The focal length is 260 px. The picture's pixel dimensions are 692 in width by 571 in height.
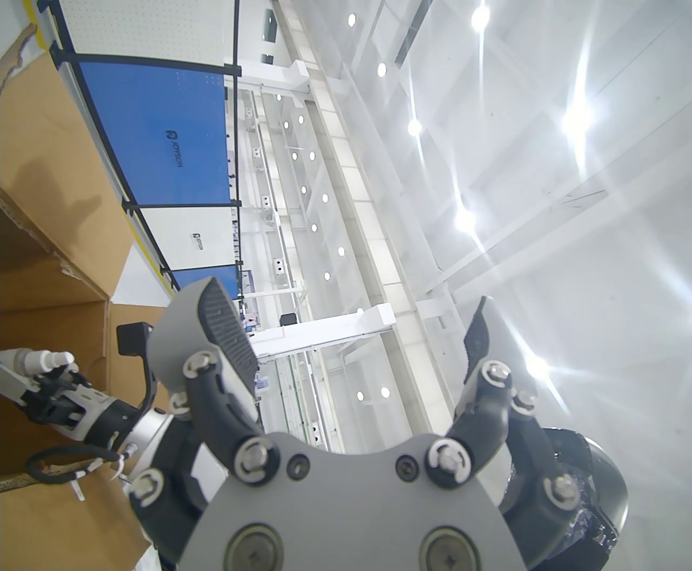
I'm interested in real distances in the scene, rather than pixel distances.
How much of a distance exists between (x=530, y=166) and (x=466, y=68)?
178.4 cm

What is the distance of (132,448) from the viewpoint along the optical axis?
269 mm

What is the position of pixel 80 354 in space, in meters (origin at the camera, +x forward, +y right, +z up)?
(0.342, -0.390, -0.099)

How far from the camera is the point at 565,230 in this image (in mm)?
2989

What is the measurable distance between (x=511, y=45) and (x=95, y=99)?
441.0 centimetres

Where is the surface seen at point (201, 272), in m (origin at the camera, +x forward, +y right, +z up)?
(3.945, -2.363, 0.195)

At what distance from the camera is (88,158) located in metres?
0.279

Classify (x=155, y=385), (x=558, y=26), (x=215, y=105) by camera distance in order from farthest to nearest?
(x=558, y=26) → (x=215, y=105) → (x=155, y=385)

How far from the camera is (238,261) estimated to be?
3951mm

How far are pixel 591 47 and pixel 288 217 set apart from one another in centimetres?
704.8

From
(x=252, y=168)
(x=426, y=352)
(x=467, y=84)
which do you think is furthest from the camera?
(x=252, y=168)

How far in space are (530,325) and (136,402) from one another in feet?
13.990

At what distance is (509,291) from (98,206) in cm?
430.6

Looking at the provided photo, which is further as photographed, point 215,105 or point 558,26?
point 558,26

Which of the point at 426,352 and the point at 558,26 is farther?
the point at 426,352

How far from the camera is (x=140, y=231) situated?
2.912 meters

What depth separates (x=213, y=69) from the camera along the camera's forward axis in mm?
1761

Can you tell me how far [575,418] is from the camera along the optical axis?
10.415 ft

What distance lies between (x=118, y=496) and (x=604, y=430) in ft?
14.800

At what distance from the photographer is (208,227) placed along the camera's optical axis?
315.6cm

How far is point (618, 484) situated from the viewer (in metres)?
0.359

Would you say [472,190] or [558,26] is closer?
[558,26]

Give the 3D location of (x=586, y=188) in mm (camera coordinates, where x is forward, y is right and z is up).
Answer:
(2749, 2620, 1093)
